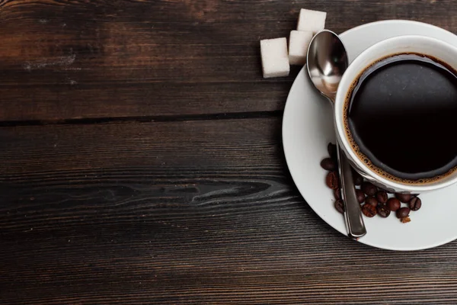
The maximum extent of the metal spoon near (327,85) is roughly 13cm.
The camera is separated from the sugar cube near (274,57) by 49cm.
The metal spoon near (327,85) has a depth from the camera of 46cm.
